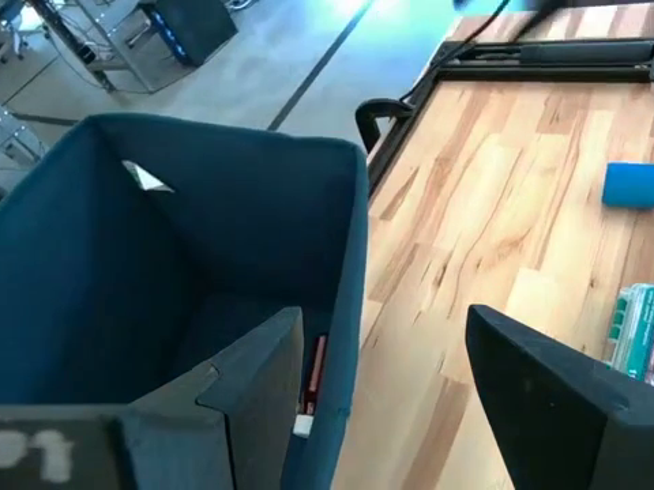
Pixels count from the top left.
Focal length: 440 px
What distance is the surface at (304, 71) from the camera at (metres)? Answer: approx. 2.839 metres
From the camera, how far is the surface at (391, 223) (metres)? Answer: approx. 0.600 metres
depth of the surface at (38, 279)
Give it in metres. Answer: approx. 0.365 metres
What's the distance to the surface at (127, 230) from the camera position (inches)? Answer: approx. 17.2 inches
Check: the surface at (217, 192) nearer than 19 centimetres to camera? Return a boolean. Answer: false
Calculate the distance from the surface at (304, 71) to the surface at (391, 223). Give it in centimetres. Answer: approx. 249.8 centimetres
